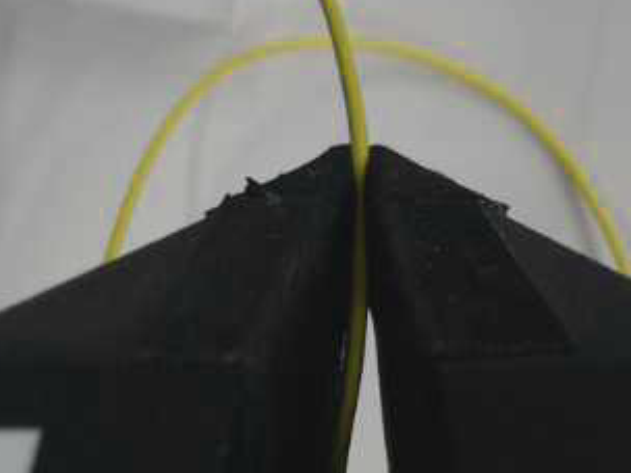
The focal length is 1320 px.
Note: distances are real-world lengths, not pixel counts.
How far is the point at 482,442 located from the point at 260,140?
0.189 m

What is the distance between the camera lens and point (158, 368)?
0.075m

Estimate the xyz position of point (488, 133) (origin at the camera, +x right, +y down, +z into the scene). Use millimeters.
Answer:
(34, -20, 260)

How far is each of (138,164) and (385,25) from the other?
0.055 meters

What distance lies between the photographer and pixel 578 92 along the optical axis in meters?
0.259

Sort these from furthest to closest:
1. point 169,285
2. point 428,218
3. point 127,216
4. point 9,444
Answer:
point 127,216 → point 428,218 → point 169,285 → point 9,444

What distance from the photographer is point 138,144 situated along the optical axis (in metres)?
0.255

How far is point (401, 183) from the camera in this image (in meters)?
0.138

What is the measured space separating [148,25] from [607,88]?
9.1 cm

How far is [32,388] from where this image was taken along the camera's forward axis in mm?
74

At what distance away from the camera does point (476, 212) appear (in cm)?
12.3

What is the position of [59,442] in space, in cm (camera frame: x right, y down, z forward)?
(-1.3, 1.1, 7.0)

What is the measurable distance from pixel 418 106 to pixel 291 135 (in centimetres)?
2.5

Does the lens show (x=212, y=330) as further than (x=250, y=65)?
No

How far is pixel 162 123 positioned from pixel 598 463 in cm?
19.2

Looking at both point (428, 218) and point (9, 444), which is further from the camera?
point (428, 218)

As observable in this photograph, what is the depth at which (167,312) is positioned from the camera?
88 millimetres

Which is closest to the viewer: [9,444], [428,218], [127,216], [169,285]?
[9,444]

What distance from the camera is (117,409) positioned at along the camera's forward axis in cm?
7.2

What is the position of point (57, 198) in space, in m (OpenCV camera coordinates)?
(-0.050, -0.007, 0.257)

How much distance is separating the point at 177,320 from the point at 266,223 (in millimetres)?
31

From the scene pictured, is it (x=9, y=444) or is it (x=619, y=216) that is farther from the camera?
(x=619, y=216)

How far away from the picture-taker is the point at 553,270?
10.1 centimetres
